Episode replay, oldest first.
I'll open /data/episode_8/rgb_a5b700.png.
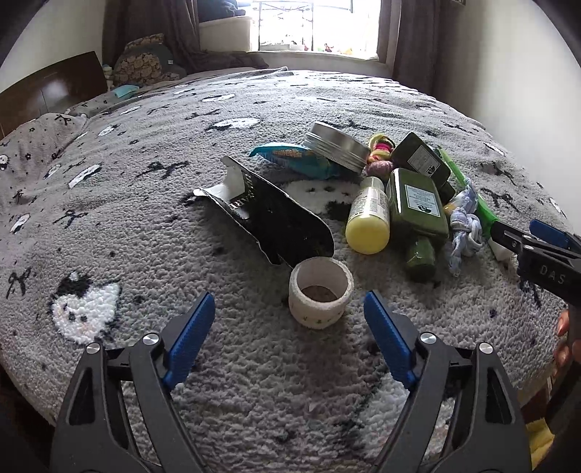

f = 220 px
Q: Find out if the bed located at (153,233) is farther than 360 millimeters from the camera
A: no
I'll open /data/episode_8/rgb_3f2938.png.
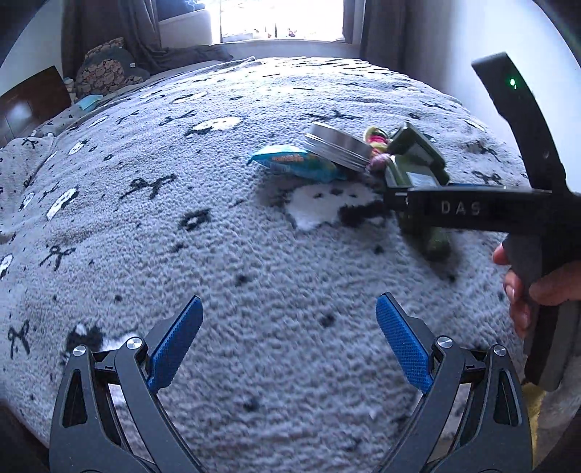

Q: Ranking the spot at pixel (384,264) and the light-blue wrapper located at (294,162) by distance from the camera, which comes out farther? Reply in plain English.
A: I think the light-blue wrapper located at (294,162).
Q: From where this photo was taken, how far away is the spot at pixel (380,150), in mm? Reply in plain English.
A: It's about 222 millimeters away.
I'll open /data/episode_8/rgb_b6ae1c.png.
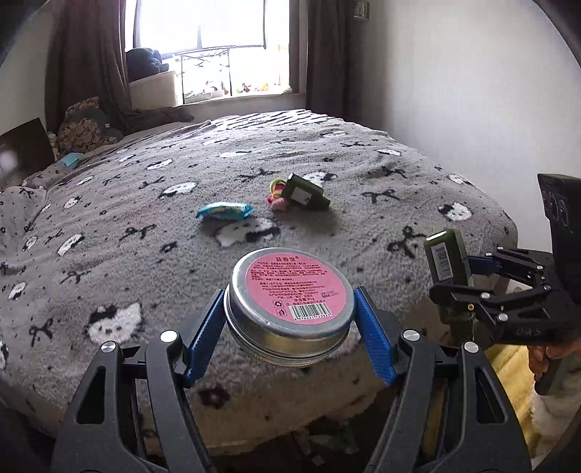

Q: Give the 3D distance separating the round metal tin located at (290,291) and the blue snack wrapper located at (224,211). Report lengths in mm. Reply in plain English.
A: Approximately 275 millimeters.
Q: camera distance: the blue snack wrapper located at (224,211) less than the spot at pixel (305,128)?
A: yes
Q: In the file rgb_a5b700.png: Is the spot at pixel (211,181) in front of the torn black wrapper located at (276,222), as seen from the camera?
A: no
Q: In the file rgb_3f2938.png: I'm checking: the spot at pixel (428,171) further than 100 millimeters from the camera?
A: yes
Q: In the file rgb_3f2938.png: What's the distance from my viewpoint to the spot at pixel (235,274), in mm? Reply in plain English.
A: 146 millimeters from the camera.
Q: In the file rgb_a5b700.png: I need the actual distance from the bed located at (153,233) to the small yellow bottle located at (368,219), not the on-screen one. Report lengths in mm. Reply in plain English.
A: My estimate is 172 millimeters.
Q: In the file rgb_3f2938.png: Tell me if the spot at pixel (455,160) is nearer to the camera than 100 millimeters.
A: no
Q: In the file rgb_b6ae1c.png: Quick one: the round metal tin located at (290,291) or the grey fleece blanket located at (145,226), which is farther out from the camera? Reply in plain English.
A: The grey fleece blanket is the more distant one.
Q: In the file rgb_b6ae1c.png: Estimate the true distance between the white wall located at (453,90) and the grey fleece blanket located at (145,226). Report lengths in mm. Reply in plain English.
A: Somewhere around 1612 millimeters.
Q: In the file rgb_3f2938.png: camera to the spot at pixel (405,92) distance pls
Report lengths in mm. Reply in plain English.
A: It's roughly 486 millimeters from the lens.
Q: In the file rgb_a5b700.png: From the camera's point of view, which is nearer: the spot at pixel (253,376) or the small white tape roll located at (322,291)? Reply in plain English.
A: Closer: the spot at pixel (253,376)
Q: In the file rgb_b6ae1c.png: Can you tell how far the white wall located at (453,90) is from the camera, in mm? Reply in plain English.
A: About 874 millimeters from the camera.
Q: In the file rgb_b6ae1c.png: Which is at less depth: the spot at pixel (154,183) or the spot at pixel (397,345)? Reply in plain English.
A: The spot at pixel (397,345) is closer to the camera.
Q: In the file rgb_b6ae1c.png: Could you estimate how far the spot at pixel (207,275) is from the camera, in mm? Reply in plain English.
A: 266 millimeters or so.
